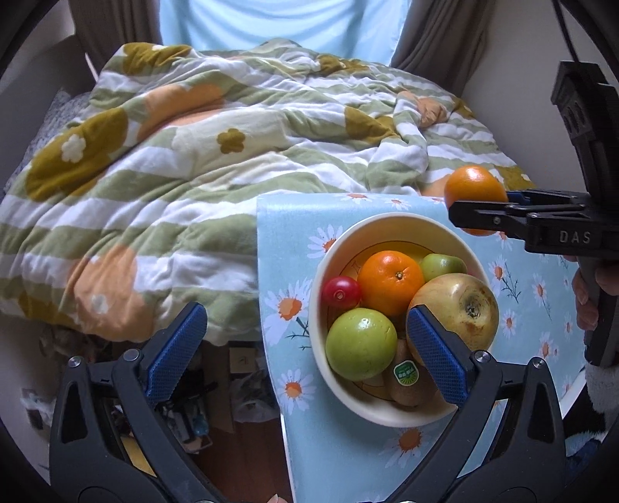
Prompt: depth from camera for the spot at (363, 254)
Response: It's 22.5 centimeters away.

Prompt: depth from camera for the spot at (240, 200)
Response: It's 45.5 centimeters away.

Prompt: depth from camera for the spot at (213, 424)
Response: It's 48.3 centimeters away.

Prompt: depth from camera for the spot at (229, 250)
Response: It's 37.7 centimeters away.

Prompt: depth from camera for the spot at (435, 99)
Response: It's 77.8 centimeters away.

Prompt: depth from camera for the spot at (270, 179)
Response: It's 46.6 centimeters away.

